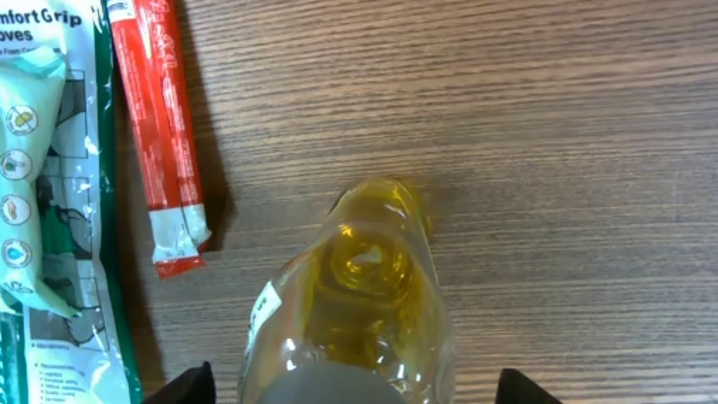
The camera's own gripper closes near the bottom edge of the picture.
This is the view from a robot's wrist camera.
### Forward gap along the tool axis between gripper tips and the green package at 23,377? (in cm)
Roughly 11.3 cm

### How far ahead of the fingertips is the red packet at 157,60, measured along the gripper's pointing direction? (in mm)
Roughly 137 mm

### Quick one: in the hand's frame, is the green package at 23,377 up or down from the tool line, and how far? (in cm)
Down by 10.6 cm

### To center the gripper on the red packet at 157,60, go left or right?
Left

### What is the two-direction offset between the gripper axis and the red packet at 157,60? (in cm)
Left by 8.6 cm and up by 5.2 cm

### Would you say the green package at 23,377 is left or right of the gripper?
Left

